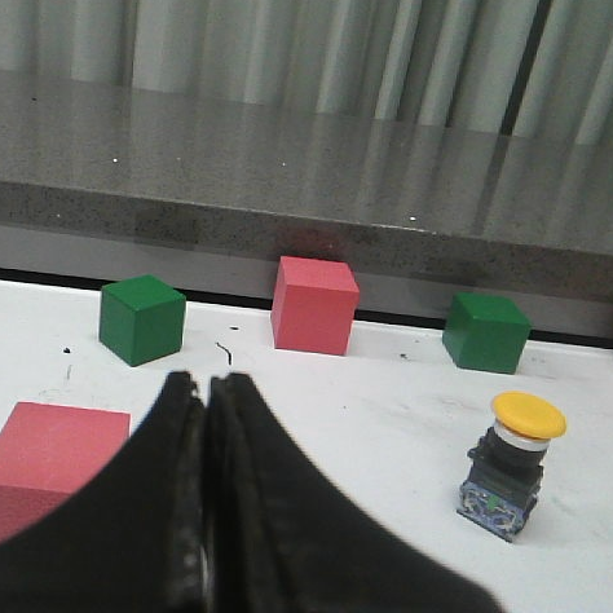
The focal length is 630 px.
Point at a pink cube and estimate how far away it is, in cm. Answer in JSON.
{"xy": [316, 290], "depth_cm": 50.4}
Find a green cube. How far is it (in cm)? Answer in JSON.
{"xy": [141, 309], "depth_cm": 46.0}
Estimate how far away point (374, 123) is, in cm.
109.5
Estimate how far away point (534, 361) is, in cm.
55.9
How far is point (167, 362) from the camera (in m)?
0.488
